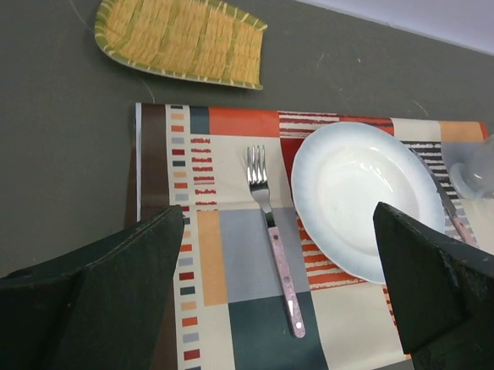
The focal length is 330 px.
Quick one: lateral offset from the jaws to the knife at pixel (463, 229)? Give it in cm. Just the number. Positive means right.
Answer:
26.6
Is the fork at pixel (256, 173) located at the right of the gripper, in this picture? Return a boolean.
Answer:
False
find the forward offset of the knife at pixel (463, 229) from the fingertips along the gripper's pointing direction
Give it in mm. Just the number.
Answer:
158
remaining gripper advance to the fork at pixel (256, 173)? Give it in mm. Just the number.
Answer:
171
